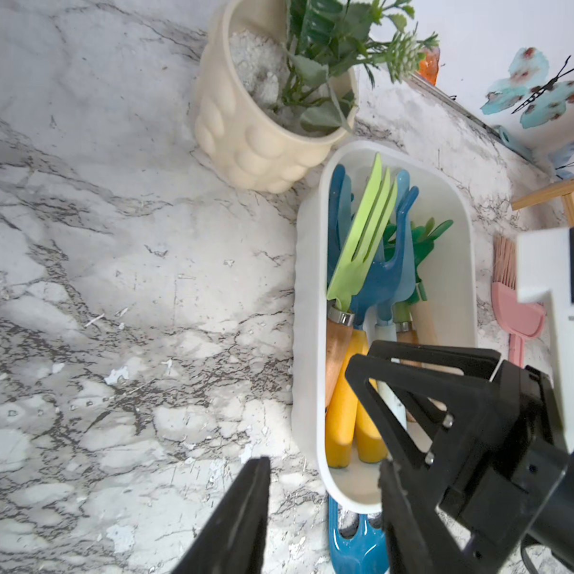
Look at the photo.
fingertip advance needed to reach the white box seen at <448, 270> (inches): 9
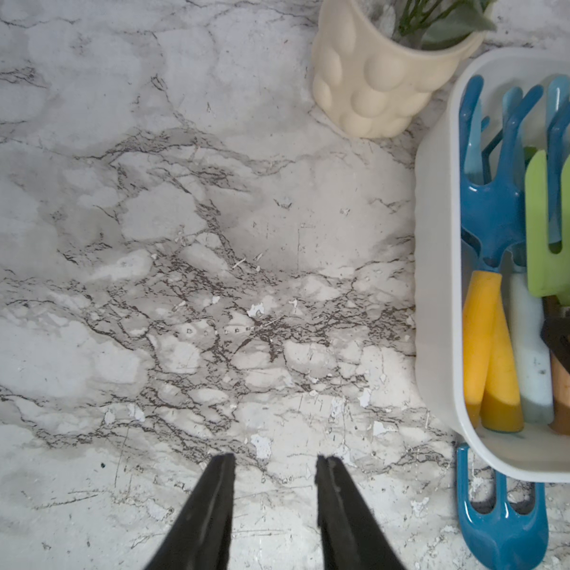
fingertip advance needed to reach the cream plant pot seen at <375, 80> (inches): 6
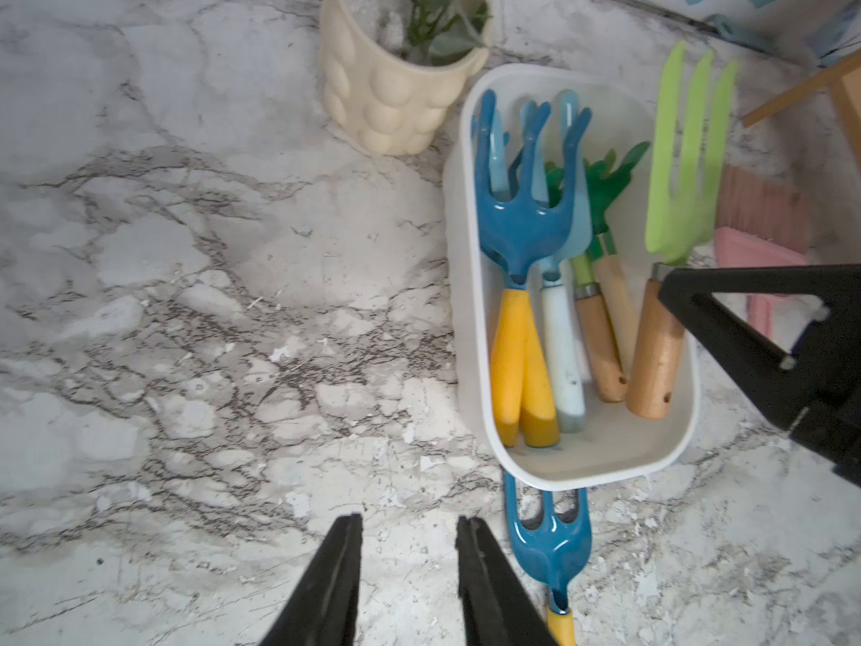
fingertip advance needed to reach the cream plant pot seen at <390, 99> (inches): 7
